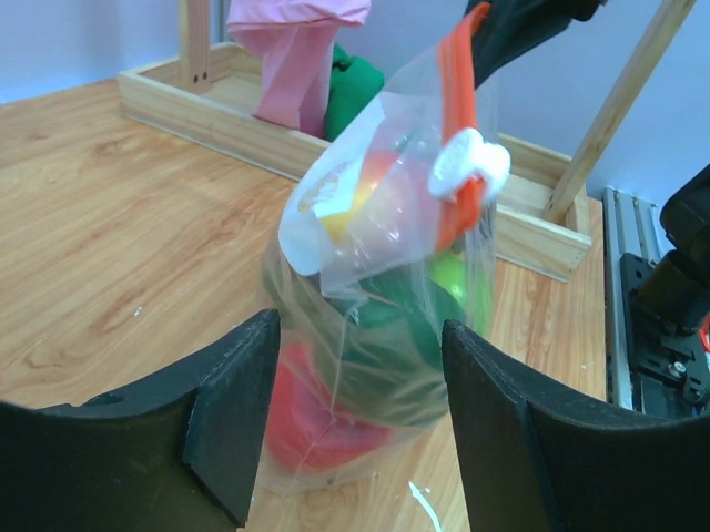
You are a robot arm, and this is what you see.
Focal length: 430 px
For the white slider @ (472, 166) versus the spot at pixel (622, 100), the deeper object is the spot at pixel (622, 100).
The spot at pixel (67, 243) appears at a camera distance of 357 mm.
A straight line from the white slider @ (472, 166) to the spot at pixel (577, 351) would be 360 mm long.
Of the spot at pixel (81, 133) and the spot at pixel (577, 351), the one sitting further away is the spot at pixel (81, 133).
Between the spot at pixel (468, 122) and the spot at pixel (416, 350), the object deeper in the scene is the spot at pixel (416, 350).
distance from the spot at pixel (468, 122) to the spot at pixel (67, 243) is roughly 372 mm
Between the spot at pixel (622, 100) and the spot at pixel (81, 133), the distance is 586 mm.
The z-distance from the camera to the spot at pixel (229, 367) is 94 mm.
